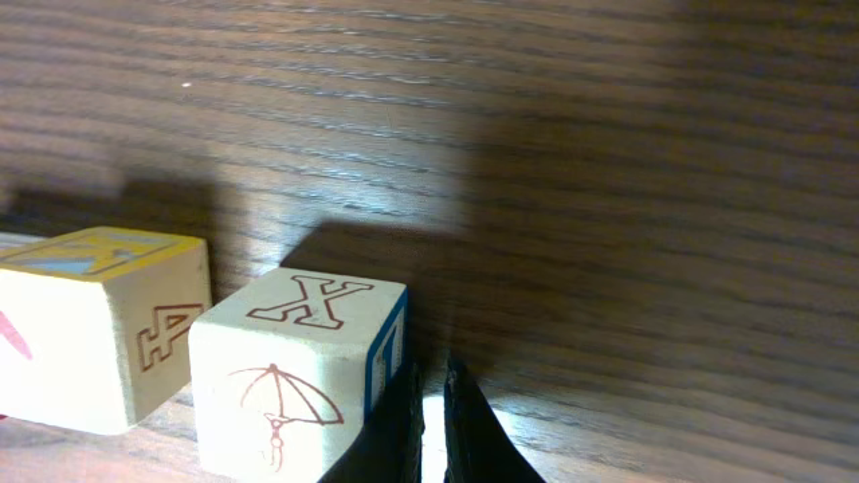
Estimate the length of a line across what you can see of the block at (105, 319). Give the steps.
True size ≈ 4.5 cm
Edge pixels: (105, 227), (105, 434)
Apparent size = 434 − 227 = 207 px
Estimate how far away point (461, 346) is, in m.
0.095
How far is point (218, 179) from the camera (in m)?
0.095
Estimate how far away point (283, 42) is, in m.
0.085
